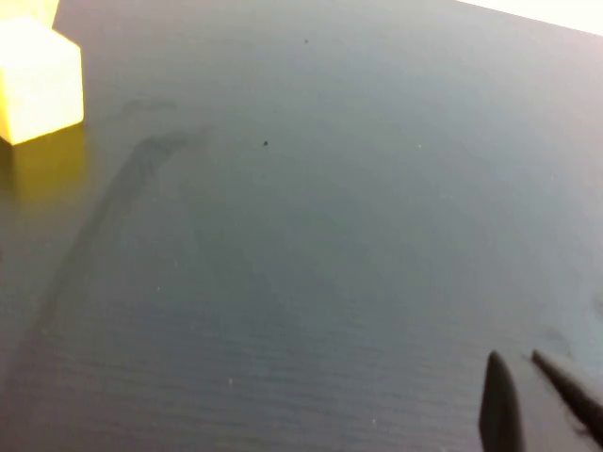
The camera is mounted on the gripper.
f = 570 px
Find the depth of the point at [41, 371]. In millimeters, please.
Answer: 141 mm
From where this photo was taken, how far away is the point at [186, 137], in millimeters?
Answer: 225 mm
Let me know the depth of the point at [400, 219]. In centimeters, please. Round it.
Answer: 21 cm
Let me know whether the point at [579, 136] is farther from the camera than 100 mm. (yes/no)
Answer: yes
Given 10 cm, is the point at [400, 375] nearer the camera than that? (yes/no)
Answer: no
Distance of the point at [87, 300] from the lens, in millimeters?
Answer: 158 mm
